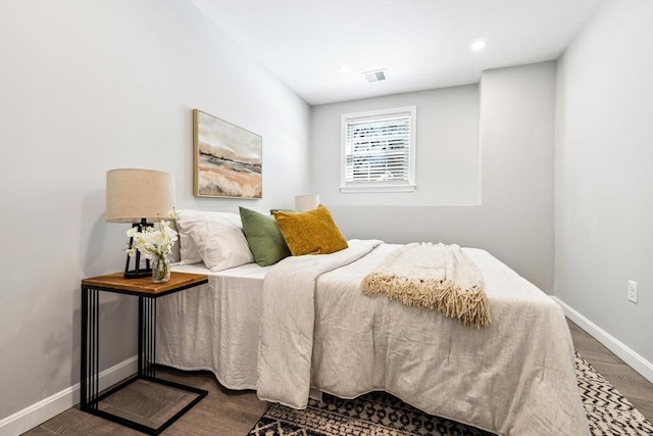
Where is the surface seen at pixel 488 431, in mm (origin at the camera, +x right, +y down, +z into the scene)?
(655, 864, 1238)

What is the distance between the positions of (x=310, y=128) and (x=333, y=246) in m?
2.80

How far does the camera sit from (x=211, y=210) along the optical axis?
2594 millimetres

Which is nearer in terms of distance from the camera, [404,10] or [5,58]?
[5,58]

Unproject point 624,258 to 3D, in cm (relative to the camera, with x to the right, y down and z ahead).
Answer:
(199, 27, 204)

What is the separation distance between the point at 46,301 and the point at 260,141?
87.4 inches

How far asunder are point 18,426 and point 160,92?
1.93 metres

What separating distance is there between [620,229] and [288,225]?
227 cm

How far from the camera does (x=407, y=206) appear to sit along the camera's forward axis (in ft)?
12.2

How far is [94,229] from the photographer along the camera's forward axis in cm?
168

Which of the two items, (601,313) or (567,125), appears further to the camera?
(567,125)

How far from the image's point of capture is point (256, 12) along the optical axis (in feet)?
8.15

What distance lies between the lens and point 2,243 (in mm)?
1309

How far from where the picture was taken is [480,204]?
351cm

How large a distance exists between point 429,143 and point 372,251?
2.19 metres

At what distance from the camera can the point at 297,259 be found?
1899mm

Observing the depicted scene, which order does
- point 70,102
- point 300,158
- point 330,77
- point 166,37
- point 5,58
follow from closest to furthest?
point 5,58, point 70,102, point 166,37, point 330,77, point 300,158

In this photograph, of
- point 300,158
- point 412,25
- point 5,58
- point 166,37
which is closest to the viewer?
point 5,58

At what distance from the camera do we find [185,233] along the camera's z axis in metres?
2.03

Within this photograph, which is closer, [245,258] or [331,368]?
[331,368]

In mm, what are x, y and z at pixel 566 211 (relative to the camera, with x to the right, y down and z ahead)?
(2342, -60, 2980)

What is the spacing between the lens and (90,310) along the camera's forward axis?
5.24ft

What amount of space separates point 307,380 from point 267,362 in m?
0.21
